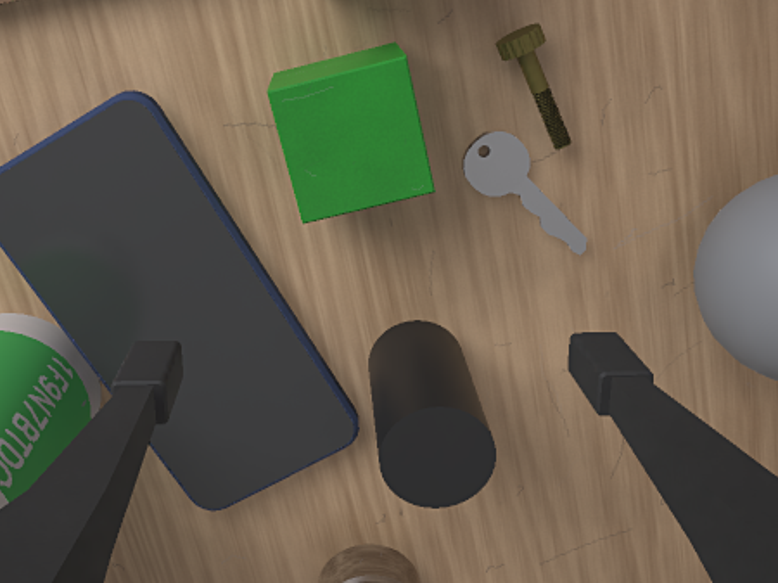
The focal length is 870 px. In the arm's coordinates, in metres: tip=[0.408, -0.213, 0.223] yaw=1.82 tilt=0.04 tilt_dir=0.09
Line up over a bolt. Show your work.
Bolt: pixel (535, 78)
Going straight down, the gripper lands at: (351, 180)
Gap right in the picture ≈ 0.057 m
Gap up in the picture ≈ 0.034 m
Picture right, in the arm's axes = (cos(yaw), sin(yaw)) = (cos(1.82), sin(1.82)) = (-0.247, 0.969)
Picture up, in the arm's axes = (-sin(yaw), cos(yaw)) = (-0.969, -0.247)
Move = gap right × picture right + gap up × picture up = 0.057 × (-0.247, 0.969) + 0.034 × (-0.969, -0.247) = (-0.047, 0.047) m
New position = tip + move = (0.408, -0.213) + (-0.047, 0.047) = (0.361, -0.166) m
Distance to move = √((-0.047)² + 0.047²) = 0.066 m
Lined up already (within 0.02 m)? 0.066 ≥ 0.02, so no
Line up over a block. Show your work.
Block: pixel (351, 132)
Going straight down, the gripper lands at: (351, 180)
Gap right in the picture ≈ -0.001 m
Gap up in the picture ≈ 0.024 m
Picture right, in the arm's axes = (cos(yaw), sin(yaw)) = (cos(1.82), sin(1.82)) = (-0.247, 0.969)
Picture up, in the arm's axes = (-sin(yaw), cos(yaw)) = (-0.969, -0.247)
Move = gap right × picture right + gap up × picture up = -0.001 × (-0.247, 0.969) + 0.024 × (-0.969, -0.247) = (-0.023, -0.007) m
New position = tip + move = (0.408, -0.213) + (-0.023, -0.007) = (0.385, -0.220) m
Distance to move = √((-0.023)² + (-0.007)²) = 0.024 m
Lined up already (within 0.02 m)? 0.024 ≥ 0.02, so no
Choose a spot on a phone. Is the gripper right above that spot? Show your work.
Phone: pixel (168, 274)
Going straight down, the gripper lands at: (351, 180)
Gap right in the picture ≈ -0.062 m
Gap up in the picture ≈ -0.030 m
Picture right, in the arm's axes = (cos(yaw), sin(yaw)) = (cos(1.82), sin(1.82)) = (-0.247, 0.969)
Picture up, in the arm's axes = (-sin(yaw), cos(yaw)) = (-0.969, -0.247)
Move = gap right × picture right + gap up × picture up = -0.062 × (-0.247, 0.969) + (-0.030) × (-0.969, -0.247) = (0.044, -0.053) m
New position = tip + move = (0.408, -0.213) + (0.044, -0.053) = (0.452, -0.266) m
Distance to move = √(0.044² + (-0.053)²) = 0.069 m
Lined up (within 0.02 m)? 0.069 ≥ 0.02, so no
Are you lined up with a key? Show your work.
Key: pixel (512, 177)
Going straight down, the gripper lands at: (351, 180)
Gap right in the picture ≈ 0.053 m
Gap up in the picture ≈ 0.001 m
Picture right, in the arm's axes = (cos(yaw), sin(yaw)) = (cos(1.82), sin(1.82)) = (-0.247, 0.969)
Picture up, in the arm's axes = (-sin(yaw), cos(yaw)) = (-0.969, -0.247)
Move = gap right × picture right + gap up × picture up = 0.053 × (-0.247, 0.969) + 0.001 × (-0.969, -0.247) = (-0.014, 0.051) m
New position = tip + move = (0.408, -0.213) + (-0.014, 0.051) = (0.394, -0.162) m
Distance to move = √((-0.014)² + 0.051²) = 0.053 m
Lined up (within 0.02 m)? 0.053 ≥ 0.02, so no
